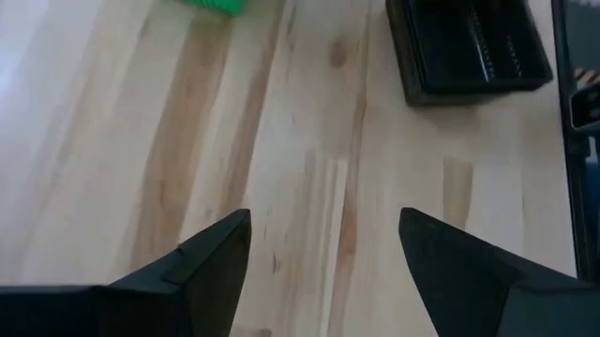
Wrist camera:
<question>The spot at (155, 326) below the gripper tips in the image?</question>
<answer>yes</answer>
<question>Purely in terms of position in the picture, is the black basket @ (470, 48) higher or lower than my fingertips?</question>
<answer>higher</answer>
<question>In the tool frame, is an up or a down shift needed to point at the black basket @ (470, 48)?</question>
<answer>up</answer>
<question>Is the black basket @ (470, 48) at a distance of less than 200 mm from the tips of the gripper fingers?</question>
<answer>no</answer>
